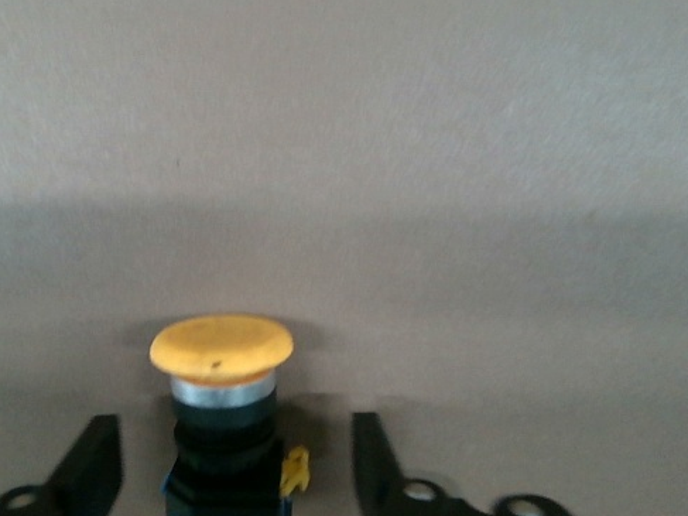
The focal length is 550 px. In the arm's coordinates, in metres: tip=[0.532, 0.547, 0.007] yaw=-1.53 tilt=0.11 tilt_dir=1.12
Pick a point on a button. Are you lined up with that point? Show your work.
Button: pixel (222, 417)
Going straight down, the gripper lands at: (235, 433)
Error right in the image ~ 0.000 m
Error up in the image ~ 0.014 m
Image right, in the arm's axes = (cos(yaw), sin(yaw)) = (cos(-1.53), sin(-1.53)) = (0.041, -0.999)
Image up, in the arm's axes = (-sin(yaw), cos(yaw)) = (0.999, 0.041)
Move = error right * image right + error up * image up = 0.000 * (0.041, -0.999) + 0.014 * (0.999, 0.041) = (0.014, 0.001) m
Goal = tip + move = (0.532, 0.547) + (0.014, 0.001) = (0.546, 0.548) m
Length of the move = sqrt(0.014**2 + 0.001**2) = 0.014 m
Lined up (within 0.02 m)? 0.014 < 0.02, so yes
